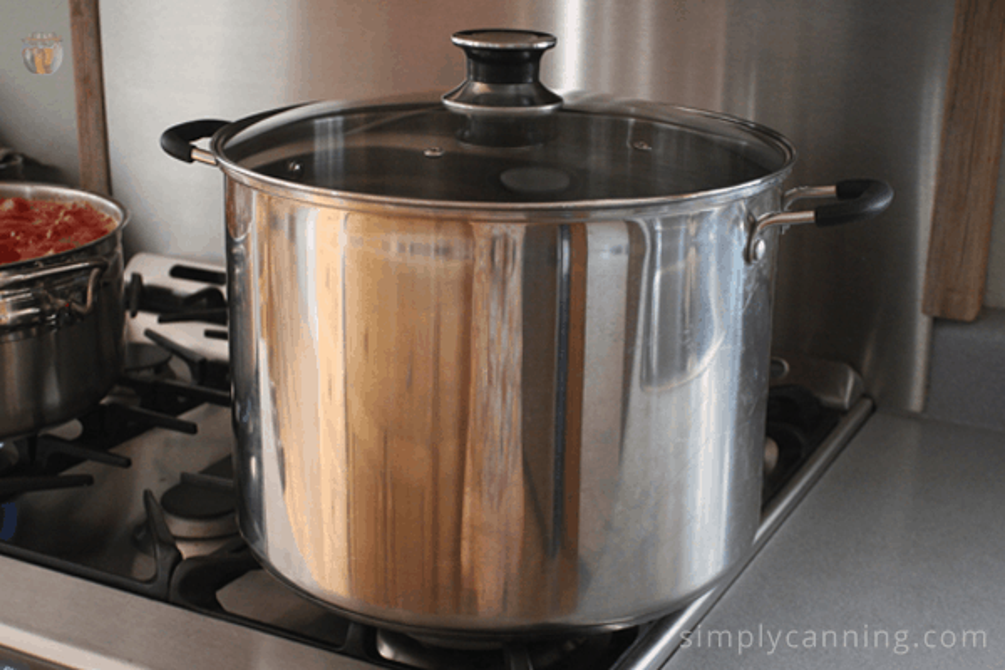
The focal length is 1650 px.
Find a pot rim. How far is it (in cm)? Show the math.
Position in the image: (496, 208)
Endpoints: (215, 158), (788, 173)
Apparent size = √((788 − 215)² + (173 − 158)²) = 573 px
Real size ≈ 30.0 cm
Depth = focal length × real size ÷ apparent size = 1650 × 30.0 ÷ 573 = 86.4 cm
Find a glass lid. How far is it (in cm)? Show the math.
Position in the image: (505, 141)
Endpoints: (218, 136), (791, 151)
Apparent size = √((791 − 218)² + (151 − 136)²) = 573 px
Real size ≈ 34.4 cm
Depth = focal length × real size ÷ apparent size = 1650 × 34.4 ÷ 573 = 99.1 cm
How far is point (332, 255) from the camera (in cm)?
87.3
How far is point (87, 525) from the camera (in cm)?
112.1
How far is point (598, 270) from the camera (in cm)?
85.9
